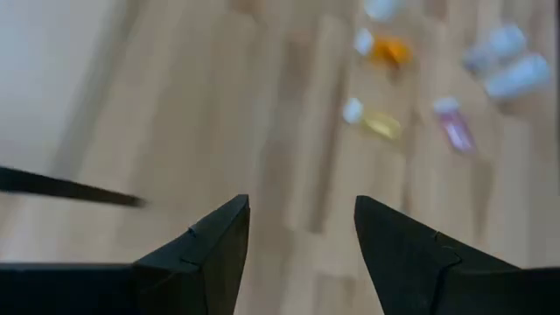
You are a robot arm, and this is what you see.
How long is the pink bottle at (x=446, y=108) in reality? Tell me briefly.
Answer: Measured end to end, the pink bottle at (x=446, y=108) is approximately 7.8 centimetres.
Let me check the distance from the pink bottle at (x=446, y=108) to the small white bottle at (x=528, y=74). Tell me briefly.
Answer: From the pink bottle at (x=446, y=108) to the small white bottle at (x=528, y=74) it is 9.1 centimetres.
